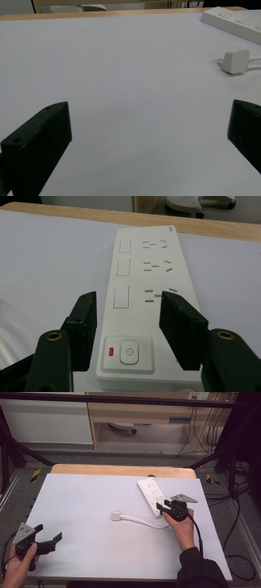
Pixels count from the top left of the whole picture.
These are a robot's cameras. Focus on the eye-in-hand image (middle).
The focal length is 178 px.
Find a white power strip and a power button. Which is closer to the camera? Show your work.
White power strip: pixel (145, 264), depth ≈ 20.1 cm
Power button: pixel (127, 352), depth ≈ 13.3 cm
Depths: 13.3 < 20.1
Closer to the camera: power button
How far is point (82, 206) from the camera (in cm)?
148.3
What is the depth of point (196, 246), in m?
0.253
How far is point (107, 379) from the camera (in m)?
0.125
